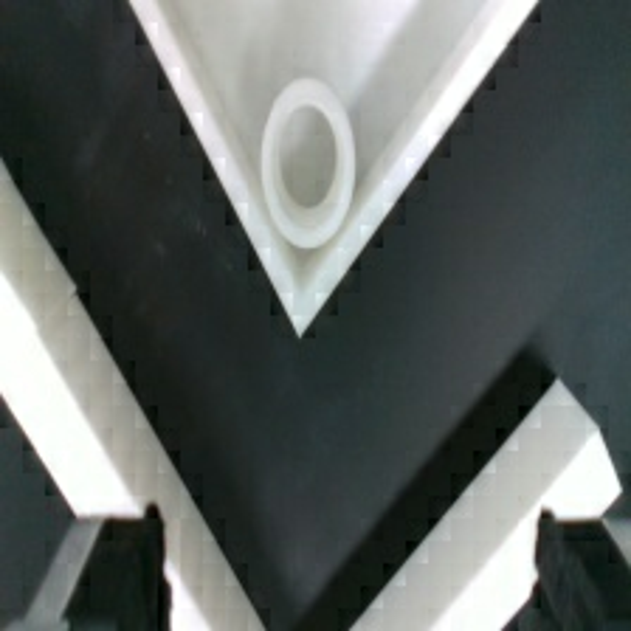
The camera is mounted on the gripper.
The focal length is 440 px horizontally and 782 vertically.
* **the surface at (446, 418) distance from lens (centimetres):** 20.0
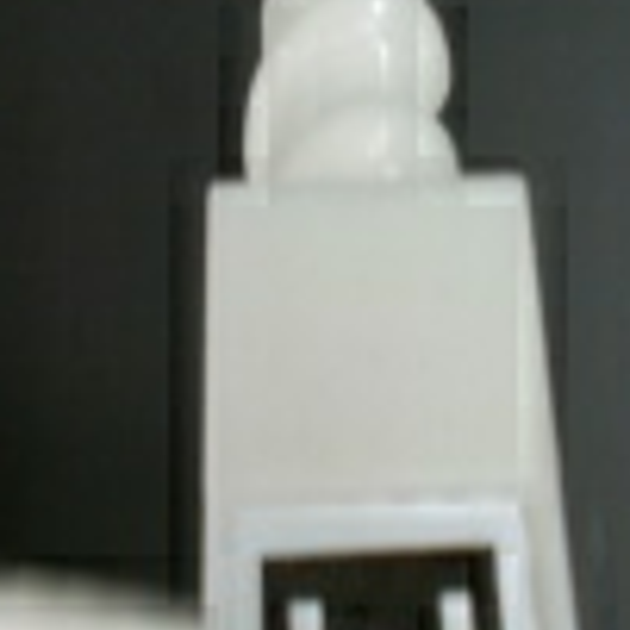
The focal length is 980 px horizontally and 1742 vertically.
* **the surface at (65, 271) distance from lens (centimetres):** 20.9
